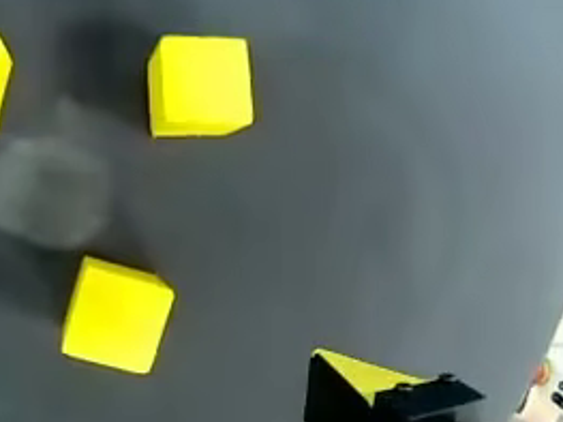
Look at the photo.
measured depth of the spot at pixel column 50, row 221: 14.9 cm
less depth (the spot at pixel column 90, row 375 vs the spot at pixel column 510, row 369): The spot at pixel column 90, row 375
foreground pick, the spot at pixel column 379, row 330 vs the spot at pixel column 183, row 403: The spot at pixel column 183, row 403
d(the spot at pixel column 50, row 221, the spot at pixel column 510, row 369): 29.8 cm
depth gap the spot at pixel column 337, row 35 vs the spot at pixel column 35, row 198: 5.6 cm
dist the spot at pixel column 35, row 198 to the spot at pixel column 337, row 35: 15.2 cm
